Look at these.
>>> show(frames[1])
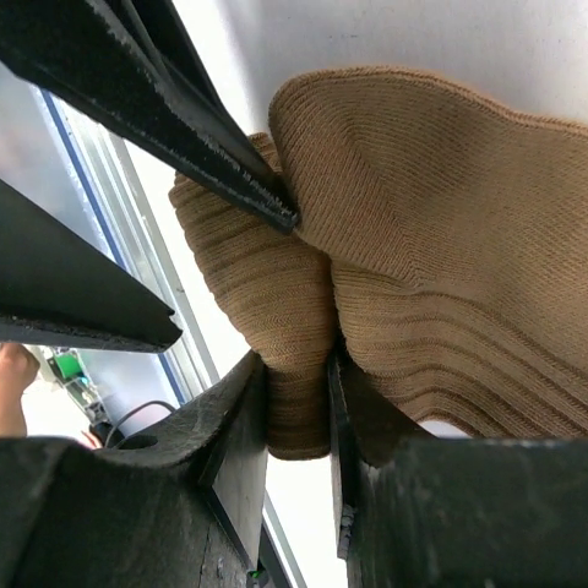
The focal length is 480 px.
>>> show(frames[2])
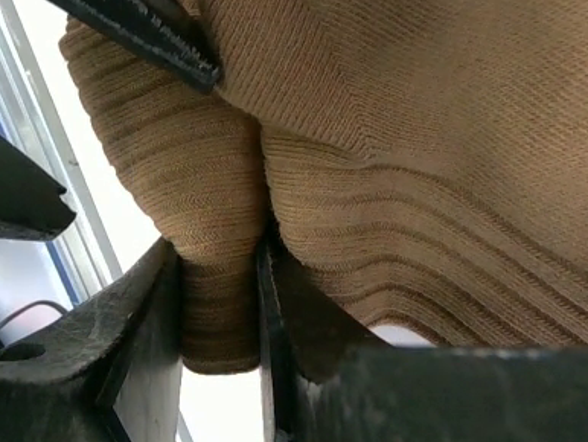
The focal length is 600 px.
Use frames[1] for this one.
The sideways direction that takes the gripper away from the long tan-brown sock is left.
